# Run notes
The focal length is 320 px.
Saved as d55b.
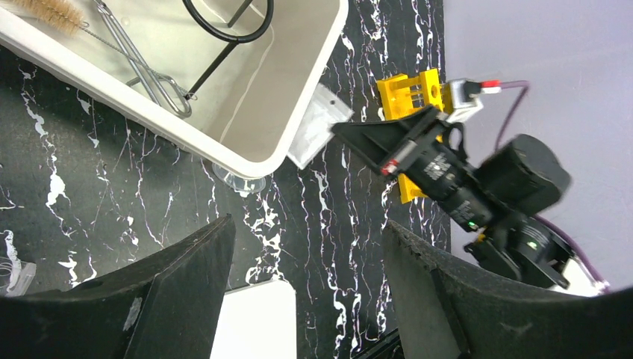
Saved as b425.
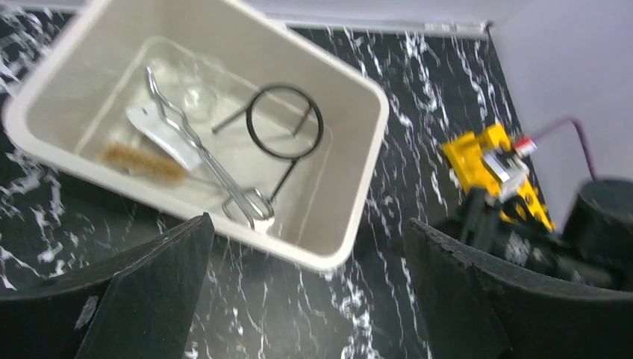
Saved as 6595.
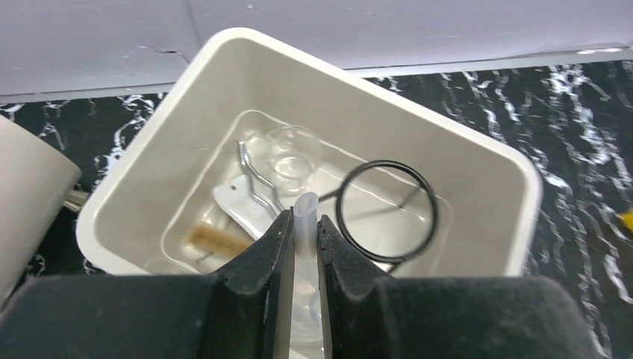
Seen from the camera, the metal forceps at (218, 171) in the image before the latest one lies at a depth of 40.0 cm.
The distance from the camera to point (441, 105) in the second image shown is 61.0 cm.
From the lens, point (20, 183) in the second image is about 33.1 cm away.
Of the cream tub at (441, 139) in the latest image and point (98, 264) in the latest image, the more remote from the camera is the cream tub at (441, 139) in the latest image.
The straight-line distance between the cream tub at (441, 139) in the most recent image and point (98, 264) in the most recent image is 26.6 cm.
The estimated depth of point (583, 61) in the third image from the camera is 47.9 cm.
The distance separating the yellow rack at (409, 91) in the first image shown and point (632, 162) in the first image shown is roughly 39.6 cm.
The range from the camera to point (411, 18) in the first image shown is 63.4 cm.
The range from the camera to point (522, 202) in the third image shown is 24.1 cm.
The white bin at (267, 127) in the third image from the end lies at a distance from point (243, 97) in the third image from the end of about 8.6 cm.
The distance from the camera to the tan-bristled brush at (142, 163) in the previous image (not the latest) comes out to 36.1 cm.
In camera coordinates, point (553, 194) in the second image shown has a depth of 67.9 cm.
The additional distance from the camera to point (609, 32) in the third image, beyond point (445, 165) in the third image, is 18.2 cm.
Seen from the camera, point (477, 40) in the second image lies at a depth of 70.0 cm.
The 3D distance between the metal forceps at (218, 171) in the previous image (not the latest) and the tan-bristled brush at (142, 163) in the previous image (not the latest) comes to 8.5 cm.
